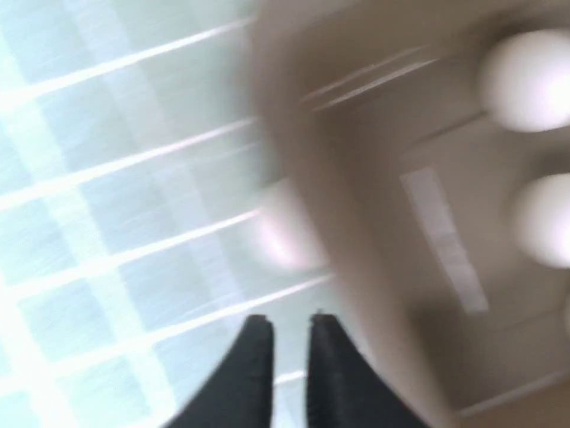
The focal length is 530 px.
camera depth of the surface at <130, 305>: 23.8 centimeters.
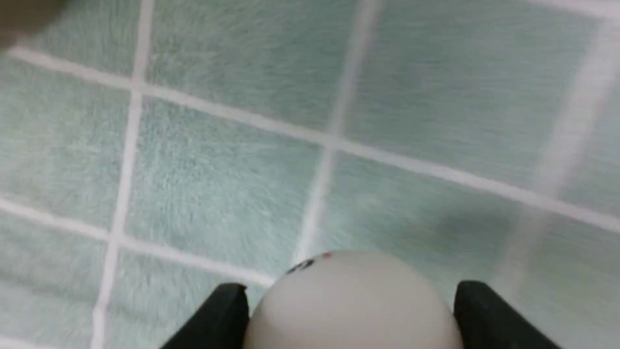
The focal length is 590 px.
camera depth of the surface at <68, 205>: 16.5 centimeters.
